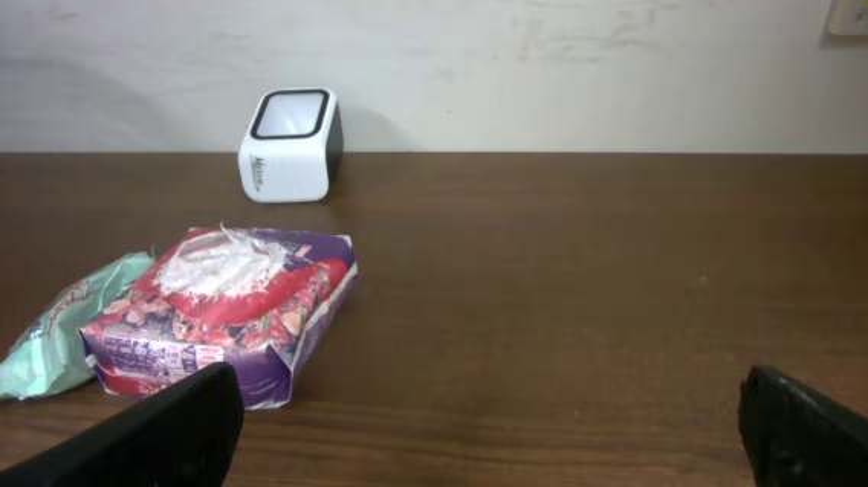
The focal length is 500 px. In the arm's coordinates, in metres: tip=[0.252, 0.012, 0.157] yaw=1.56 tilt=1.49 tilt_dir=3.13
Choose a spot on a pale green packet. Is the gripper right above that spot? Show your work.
Pale green packet: at (69, 342)
Spot straight below the gripper: below the picture
Offset right in the picture ≈ -0.246 m
Offset up in the picture ≈ 0.143 m
Picture right, in the arm's axes = (cos(yaw), sin(yaw)) = (cos(1.56), sin(1.56)) = (0.011, 1.000)
Picture up, in the arm's axes = (-sin(yaw), cos(yaw)) = (-1.000, 0.011)
Move = offset right × picture right + offset up × picture up = -0.246 × (0.011, 1.000) + 0.143 × (-1.000, 0.011) = (-0.146, -0.244) m
New position = tip + move = (0.252, 0.012) + (-0.146, -0.244) = (0.106, -0.232) m
Distance to move = √((-0.146)² + (-0.244)²) = 0.284 m
Lined up (within 0.02 m)? 0.284 ≥ 0.02, so no
